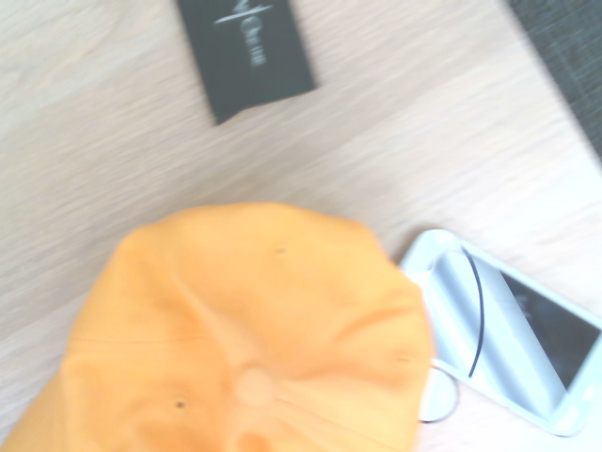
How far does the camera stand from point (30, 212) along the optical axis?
32.4cm

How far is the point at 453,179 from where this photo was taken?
322 mm

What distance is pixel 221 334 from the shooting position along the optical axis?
261 millimetres

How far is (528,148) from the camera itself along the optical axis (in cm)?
32.1

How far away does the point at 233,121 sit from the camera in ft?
1.06

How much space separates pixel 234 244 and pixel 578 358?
0.20 metres

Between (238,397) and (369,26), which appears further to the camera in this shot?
(369,26)

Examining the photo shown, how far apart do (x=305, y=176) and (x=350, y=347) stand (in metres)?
0.10

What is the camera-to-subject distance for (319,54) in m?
0.32

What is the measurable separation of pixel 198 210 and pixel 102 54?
0.12 m

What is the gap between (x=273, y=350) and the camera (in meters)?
0.26

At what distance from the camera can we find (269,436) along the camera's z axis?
0.24m

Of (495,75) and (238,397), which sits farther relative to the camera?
(495,75)

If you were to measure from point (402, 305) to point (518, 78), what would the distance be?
14.7 cm

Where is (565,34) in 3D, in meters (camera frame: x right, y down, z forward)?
(0.458, -0.324, 1.001)

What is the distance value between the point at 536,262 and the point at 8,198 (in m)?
0.30

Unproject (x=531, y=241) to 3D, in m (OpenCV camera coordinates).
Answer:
(0.129, 0.012, 0.322)

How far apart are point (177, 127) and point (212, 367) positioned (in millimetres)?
140

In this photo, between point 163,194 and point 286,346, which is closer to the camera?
point 286,346

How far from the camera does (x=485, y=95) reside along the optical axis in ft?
1.05

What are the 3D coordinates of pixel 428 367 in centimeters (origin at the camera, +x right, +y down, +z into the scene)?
(5.9, 6.9, 27.0)
